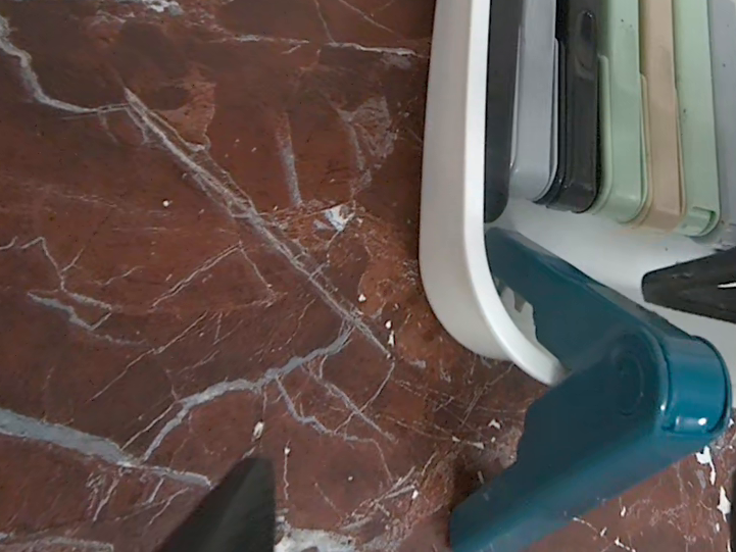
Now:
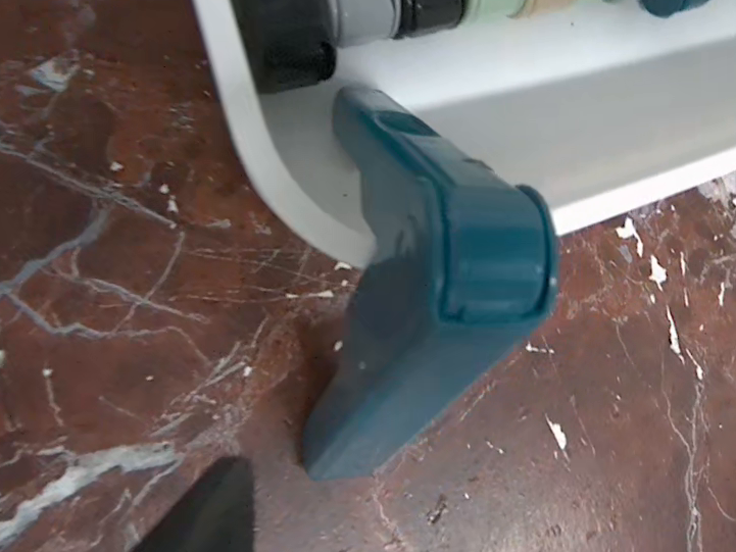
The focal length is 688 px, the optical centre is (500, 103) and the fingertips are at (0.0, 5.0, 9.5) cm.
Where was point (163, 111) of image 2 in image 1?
[399, 263]
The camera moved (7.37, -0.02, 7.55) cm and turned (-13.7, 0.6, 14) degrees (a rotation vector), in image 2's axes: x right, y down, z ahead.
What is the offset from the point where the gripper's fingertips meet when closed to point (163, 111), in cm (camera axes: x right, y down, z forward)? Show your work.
Match in image 1: (399, 263)
Lens distortion: small
Corrected for the turn = (399, 263) rotated by (13.7, -0.6, -14) degrees = (416, 117)
Shift in x = 416 − 163 = 253 px
Pixels from centre = 416 − 500 = -84 px
Depth = (focal length × move right − pixels from centre × move ahead) ÷ shift = (688 × 7.37 − (-84) × 7.55) ÷ 253 = (5070.56 − (-634.2)) ÷ 253 = 5704.76 ÷ 253 = 22.5 cm
Right of the camera = (x − centre x) × depth ÷ focal length = (163 − 500) × 22.5 ÷ 688 = -11.0 cm
Down from the camera = (y − centre y) × depth ÷ focal length = (111 − 103) × 22.5 ÷ 688 = 0.3 cm
Offset = (right, down, depth) − fingertips = (-11.0, 0.3, 22.5) − (0.0, 5.0, 9.5) = (-11.0, -4.7, 13.0) cm
If I closed now, would that point be between the fingertips? no
